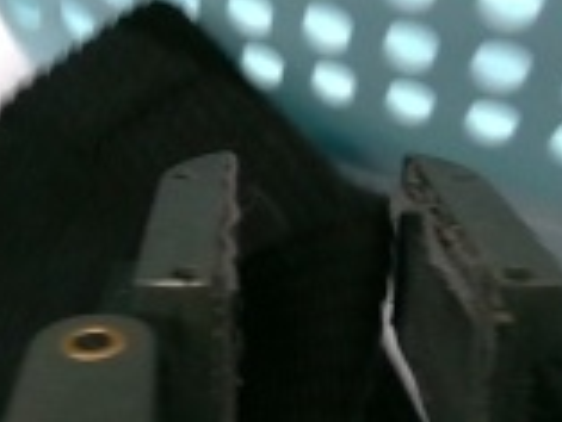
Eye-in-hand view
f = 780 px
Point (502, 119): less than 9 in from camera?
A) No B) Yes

B

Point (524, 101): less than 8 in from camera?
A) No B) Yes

B

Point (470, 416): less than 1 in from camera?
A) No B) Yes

A

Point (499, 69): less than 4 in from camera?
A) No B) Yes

A

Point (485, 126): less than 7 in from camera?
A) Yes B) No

A

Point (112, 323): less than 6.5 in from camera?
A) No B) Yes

B

